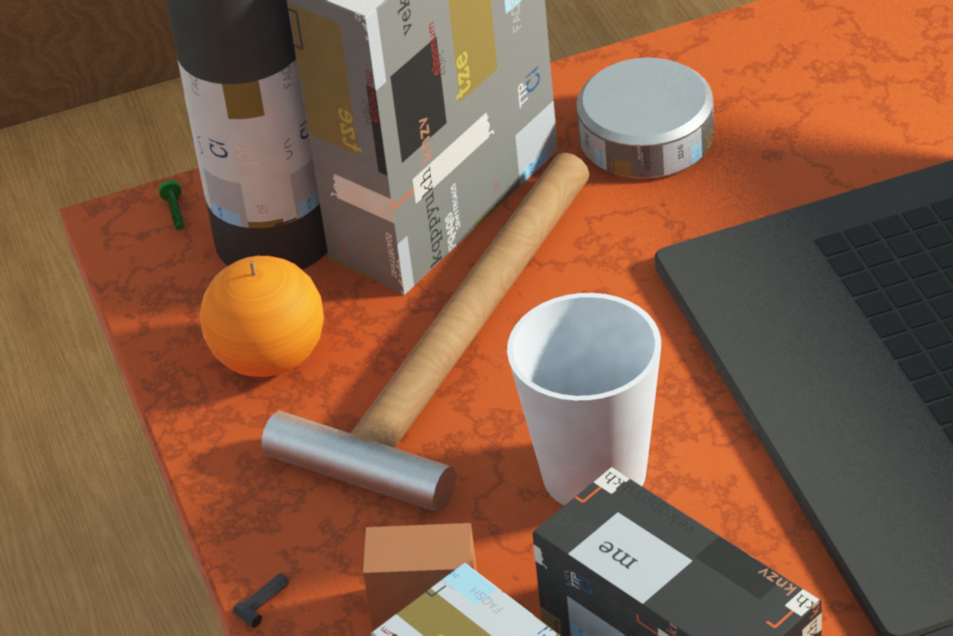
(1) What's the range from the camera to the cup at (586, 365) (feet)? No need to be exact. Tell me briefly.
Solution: The scene depth at the cup at (586, 365) is 5 ft.
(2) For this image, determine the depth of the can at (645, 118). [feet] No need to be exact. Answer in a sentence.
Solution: The z-distance from the camera to the can at (645, 118) is 6 ft.
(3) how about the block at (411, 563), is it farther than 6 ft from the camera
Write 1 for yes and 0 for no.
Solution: 0
